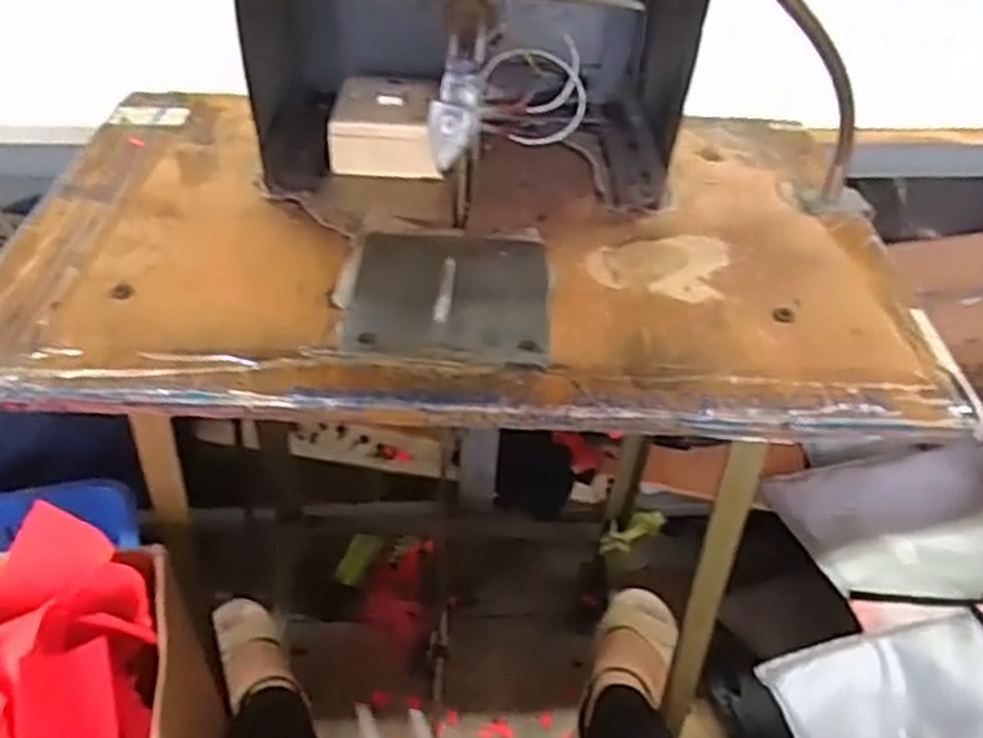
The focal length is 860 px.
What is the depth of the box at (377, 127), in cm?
67.3
